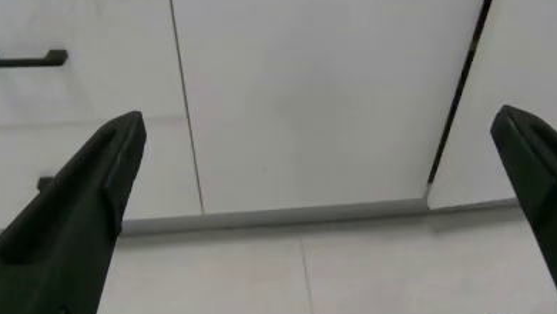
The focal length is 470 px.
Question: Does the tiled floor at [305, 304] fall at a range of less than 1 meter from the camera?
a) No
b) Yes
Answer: b

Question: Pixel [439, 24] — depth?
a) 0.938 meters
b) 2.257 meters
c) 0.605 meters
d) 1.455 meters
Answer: c

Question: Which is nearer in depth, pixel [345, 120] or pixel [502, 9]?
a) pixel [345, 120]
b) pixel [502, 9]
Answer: b

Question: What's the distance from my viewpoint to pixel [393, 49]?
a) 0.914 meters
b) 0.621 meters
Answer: b

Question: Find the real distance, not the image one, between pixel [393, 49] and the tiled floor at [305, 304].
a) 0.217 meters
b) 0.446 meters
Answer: b

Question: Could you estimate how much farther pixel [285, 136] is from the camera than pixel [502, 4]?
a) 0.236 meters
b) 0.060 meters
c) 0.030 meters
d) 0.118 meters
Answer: d

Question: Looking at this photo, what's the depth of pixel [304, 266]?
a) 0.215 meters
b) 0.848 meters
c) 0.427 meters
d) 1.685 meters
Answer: b

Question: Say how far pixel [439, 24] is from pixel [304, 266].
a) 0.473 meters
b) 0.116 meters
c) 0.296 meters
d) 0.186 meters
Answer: a

